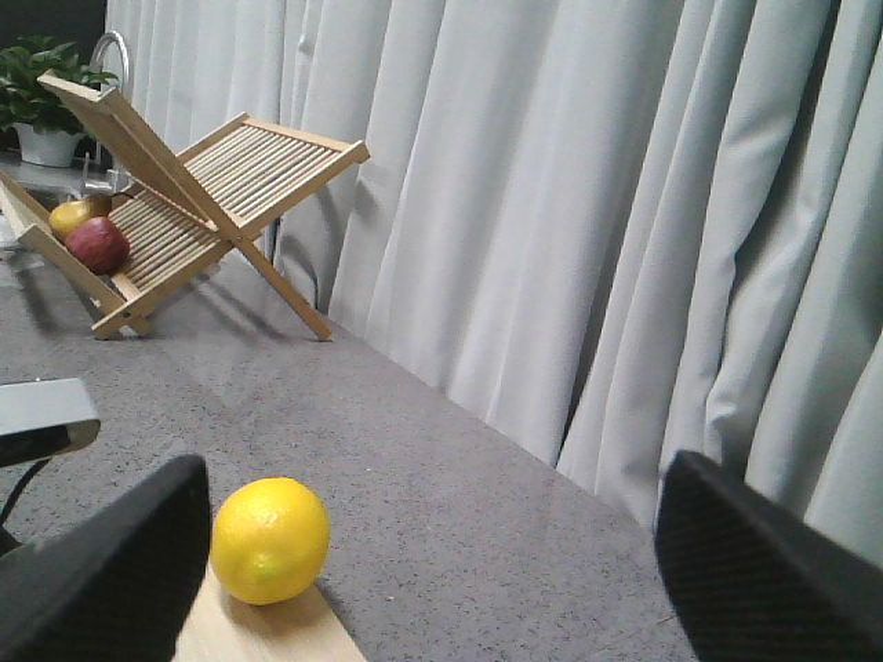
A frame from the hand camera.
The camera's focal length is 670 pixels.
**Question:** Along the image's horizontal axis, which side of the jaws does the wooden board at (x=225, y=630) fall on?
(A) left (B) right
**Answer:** (A) left

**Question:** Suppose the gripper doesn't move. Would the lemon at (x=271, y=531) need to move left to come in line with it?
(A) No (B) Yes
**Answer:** (A) No

